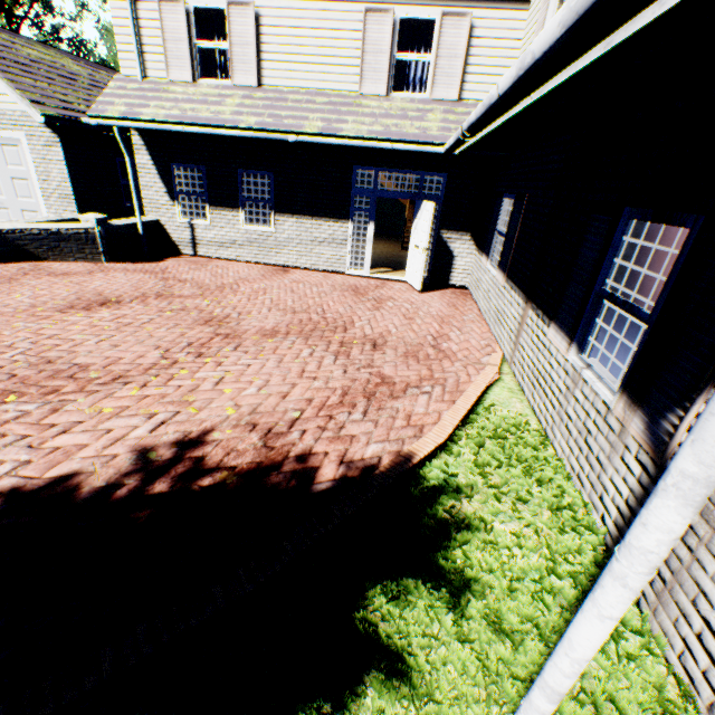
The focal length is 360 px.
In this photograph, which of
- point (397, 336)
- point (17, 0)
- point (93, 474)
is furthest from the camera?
point (17, 0)

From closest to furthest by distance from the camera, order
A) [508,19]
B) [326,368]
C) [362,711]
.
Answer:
[362,711] → [326,368] → [508,19]

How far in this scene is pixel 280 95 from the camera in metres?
8.98

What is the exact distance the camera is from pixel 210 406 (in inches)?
160

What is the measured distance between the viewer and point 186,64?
29.8 ft

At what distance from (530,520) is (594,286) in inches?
95.0

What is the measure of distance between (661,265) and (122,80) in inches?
563

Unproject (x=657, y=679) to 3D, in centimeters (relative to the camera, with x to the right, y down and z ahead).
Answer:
(180, 194, 215)

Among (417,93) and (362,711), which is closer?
(362,711)

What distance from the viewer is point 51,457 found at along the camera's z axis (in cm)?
312

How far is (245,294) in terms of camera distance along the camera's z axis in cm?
823

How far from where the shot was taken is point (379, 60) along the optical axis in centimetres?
851

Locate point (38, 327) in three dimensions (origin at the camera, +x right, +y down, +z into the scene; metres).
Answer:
(-4.75, -0.44, 5.32)

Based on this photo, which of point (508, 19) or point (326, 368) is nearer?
point (326, 368)

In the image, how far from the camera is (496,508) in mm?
3199

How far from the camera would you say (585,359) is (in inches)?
151

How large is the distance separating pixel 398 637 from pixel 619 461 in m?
2.25

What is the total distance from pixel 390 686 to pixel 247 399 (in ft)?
9.98

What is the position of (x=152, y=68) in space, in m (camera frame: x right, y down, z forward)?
(-5.34, -7.53, 9.32)

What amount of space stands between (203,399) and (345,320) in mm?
3754

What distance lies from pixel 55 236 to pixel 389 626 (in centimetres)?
1063

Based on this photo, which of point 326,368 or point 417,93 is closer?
point 326,368

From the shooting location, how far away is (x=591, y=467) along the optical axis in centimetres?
335
